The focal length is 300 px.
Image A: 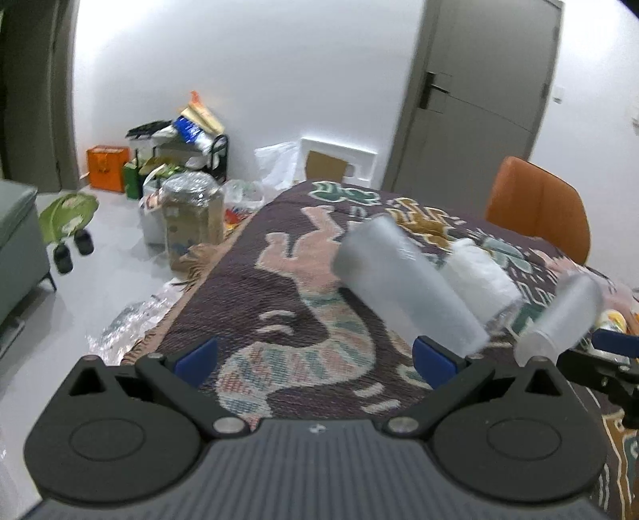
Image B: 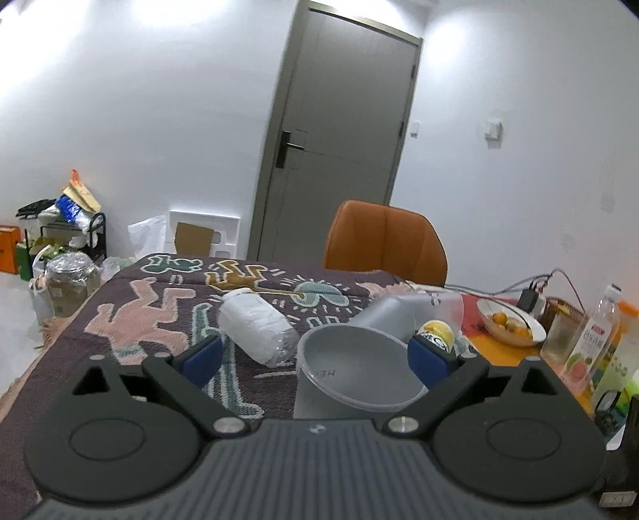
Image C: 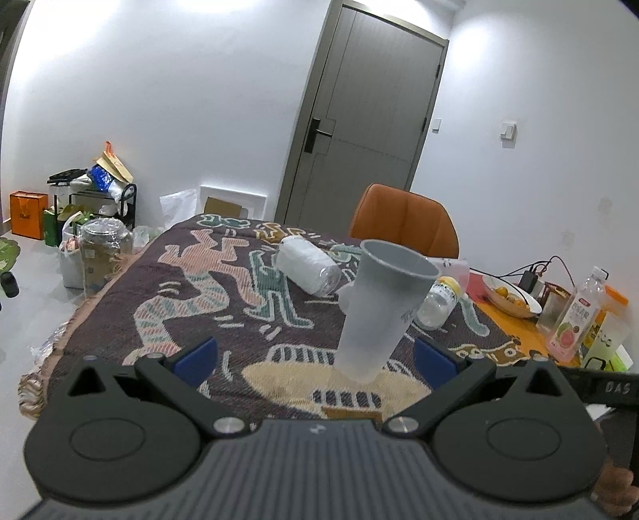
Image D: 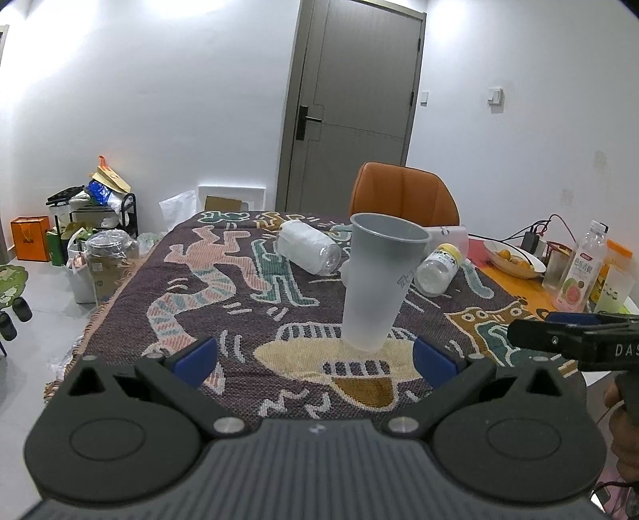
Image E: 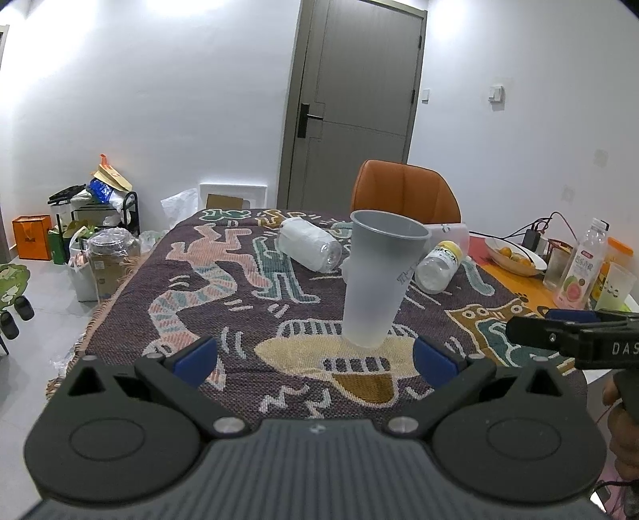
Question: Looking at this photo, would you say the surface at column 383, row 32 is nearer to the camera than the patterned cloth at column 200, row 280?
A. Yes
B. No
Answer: B

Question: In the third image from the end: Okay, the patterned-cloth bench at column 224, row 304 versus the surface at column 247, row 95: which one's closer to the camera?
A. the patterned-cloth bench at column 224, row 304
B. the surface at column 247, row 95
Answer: A

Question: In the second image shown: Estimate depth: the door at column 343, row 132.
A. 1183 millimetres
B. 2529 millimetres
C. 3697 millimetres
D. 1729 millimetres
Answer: D

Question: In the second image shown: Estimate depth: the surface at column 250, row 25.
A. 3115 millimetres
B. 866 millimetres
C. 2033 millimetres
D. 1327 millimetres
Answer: D

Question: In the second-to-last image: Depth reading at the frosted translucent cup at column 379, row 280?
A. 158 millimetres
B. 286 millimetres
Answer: B

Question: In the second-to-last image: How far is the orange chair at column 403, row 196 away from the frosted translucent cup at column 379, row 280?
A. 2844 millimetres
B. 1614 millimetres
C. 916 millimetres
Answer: C

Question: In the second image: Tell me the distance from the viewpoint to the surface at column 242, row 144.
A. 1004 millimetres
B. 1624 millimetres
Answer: B

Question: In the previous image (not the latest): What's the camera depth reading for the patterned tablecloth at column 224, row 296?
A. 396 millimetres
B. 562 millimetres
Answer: A

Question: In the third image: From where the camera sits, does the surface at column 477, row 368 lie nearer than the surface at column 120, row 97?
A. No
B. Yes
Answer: B

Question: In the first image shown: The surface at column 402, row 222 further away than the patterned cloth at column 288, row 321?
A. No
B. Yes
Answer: B

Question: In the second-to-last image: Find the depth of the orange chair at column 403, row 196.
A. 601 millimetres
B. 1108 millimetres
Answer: B

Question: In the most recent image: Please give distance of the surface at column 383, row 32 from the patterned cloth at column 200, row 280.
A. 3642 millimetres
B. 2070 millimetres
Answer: B

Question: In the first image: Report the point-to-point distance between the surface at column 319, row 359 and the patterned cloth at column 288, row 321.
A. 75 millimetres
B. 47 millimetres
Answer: B

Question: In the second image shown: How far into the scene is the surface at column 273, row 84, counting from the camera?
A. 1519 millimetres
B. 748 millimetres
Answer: A

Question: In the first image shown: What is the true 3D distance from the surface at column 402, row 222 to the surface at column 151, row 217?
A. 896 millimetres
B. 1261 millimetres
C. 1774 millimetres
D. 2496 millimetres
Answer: B

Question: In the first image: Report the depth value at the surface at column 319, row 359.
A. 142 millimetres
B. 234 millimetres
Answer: B

